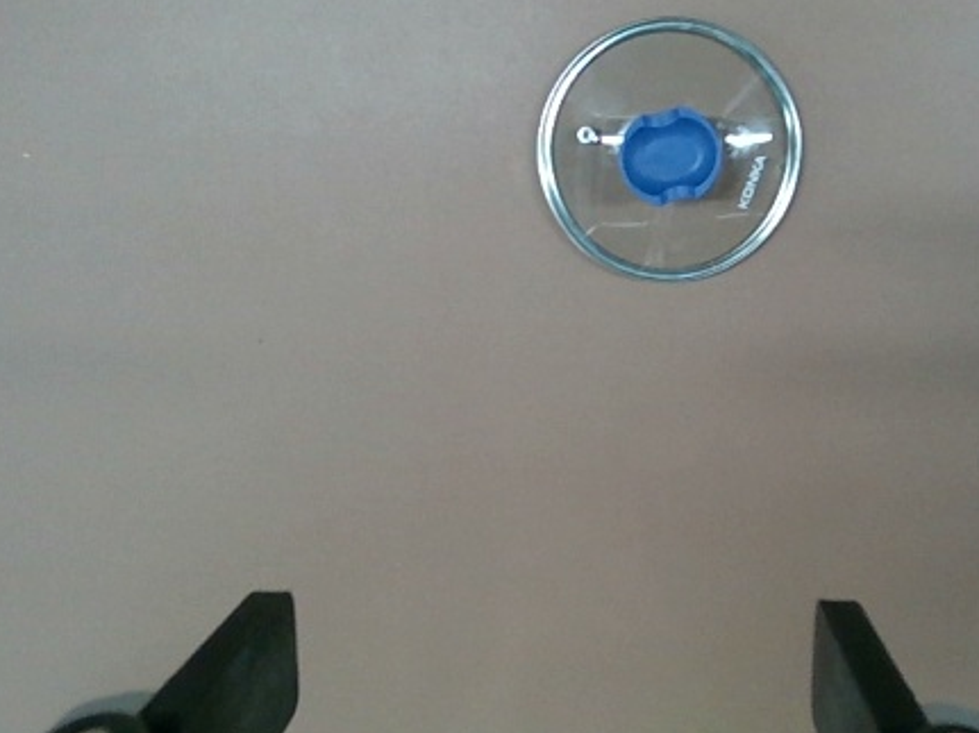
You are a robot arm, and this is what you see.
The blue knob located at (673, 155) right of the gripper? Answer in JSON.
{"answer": true}
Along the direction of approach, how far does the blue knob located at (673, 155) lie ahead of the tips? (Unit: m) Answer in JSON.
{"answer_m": 0.386}
